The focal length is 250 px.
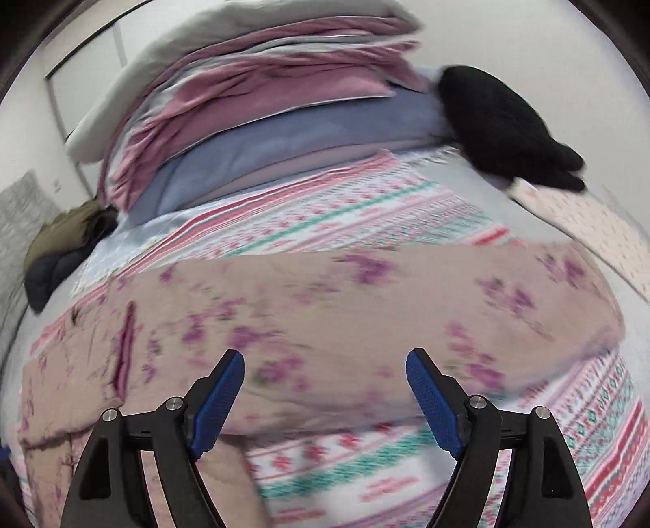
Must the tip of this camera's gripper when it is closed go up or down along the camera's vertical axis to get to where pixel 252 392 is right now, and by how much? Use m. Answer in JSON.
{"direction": "down", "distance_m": 0.038}

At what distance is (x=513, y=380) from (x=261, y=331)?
0.641ft

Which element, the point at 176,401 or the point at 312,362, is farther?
the point at 312,362

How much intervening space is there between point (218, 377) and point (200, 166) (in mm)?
510

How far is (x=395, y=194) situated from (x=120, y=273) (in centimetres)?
55.9

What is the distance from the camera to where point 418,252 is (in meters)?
0.230

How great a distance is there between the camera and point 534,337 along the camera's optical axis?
0.150 metres

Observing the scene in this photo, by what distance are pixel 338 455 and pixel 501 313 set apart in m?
0.173

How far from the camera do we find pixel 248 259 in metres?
0.257

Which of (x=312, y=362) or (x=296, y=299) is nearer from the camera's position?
(x=312, y=362)

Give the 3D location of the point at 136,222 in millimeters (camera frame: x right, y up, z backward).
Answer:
(-452, 141, -467)

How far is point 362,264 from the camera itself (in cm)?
22.6

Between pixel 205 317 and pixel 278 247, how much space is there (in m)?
0.151

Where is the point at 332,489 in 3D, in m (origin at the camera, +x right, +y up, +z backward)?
(0.006, -0.146, -0.130)

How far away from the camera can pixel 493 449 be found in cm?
4.5

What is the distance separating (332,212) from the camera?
14.18 inches

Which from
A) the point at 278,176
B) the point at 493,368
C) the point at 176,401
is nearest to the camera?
the point at 176,401

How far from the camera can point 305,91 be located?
37.9 centimetres

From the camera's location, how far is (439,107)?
0.429m

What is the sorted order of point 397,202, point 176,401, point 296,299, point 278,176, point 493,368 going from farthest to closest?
point 278,176, point 397,202, point 296,299, point 493,368, point 176,401

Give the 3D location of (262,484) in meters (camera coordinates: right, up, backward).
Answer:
(-0.046, -0.153, -0.137)

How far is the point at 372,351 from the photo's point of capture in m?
0.157

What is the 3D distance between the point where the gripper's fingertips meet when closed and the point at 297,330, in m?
0.054

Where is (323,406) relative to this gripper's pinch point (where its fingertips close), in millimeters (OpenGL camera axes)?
(-2, -40, -10)

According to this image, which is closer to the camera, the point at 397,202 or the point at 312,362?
the point at 312,362

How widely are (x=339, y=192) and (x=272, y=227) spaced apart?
0.126 m

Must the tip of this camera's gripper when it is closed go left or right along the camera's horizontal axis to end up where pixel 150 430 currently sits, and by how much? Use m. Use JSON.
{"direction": "left", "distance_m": 0.054}
